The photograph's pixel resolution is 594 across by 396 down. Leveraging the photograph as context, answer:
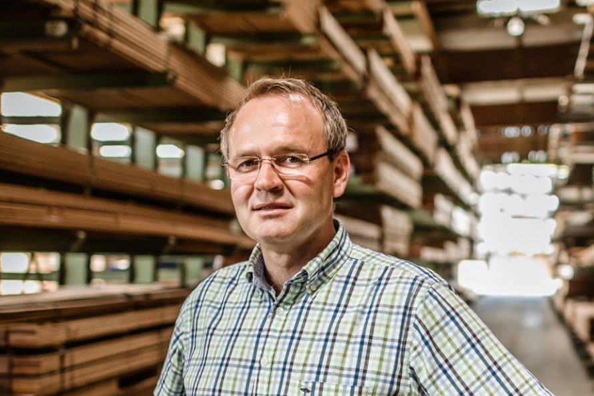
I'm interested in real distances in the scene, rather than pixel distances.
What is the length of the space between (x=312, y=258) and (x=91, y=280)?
6.39 metres

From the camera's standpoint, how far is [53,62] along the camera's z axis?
4844 millimetres

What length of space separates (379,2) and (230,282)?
629 cm

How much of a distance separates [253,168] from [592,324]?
33.3 ft

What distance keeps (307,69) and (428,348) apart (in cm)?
551

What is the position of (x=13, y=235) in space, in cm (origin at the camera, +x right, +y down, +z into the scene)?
(-160, 23, 426)

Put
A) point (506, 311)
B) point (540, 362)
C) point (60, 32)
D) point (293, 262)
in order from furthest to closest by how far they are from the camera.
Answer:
point (506, 311), point (540, 362), point (60, 32), point (293, 262)

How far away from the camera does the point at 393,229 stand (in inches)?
383

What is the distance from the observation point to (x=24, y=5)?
12.9 feet

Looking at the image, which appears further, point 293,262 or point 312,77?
point 312,77

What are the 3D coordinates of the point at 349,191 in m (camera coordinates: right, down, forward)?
(0.72, -0.07, 9.30)

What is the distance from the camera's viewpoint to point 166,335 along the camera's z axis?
18.3ft

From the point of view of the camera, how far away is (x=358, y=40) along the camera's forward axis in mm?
8367

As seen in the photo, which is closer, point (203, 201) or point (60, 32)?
point (60, 32)

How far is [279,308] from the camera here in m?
1.74

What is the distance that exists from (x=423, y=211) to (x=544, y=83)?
8227 millimetres

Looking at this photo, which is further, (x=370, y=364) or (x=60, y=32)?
(x=60, y=32)

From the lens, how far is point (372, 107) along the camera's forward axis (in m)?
8.46

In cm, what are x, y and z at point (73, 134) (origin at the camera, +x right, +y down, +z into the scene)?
(-192, -53, 658)

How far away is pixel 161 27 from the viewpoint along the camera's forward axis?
617 cm

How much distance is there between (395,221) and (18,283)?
7.34 meters

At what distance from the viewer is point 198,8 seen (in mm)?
5201

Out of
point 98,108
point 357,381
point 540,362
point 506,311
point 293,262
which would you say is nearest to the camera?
point 357,381
